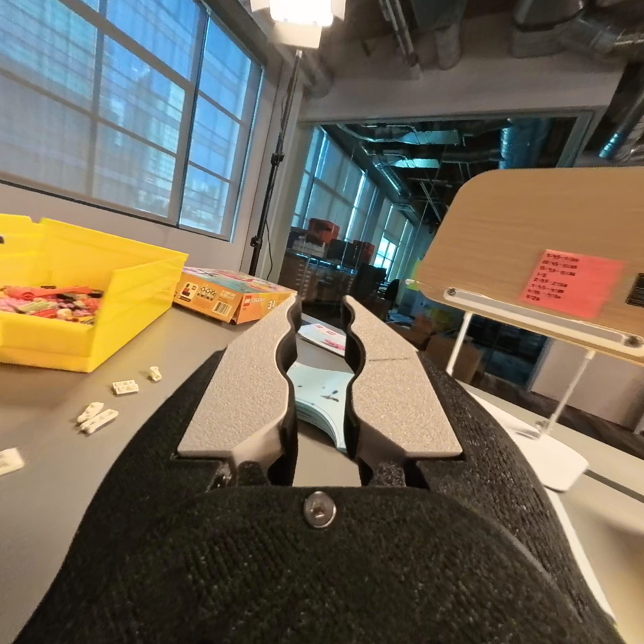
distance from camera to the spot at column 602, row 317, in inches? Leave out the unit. 12.3
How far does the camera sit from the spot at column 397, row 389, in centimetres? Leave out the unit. 8.0
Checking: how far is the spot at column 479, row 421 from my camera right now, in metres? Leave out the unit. 0.071
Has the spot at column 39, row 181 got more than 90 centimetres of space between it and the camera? Yes.
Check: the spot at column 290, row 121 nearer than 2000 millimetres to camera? No.
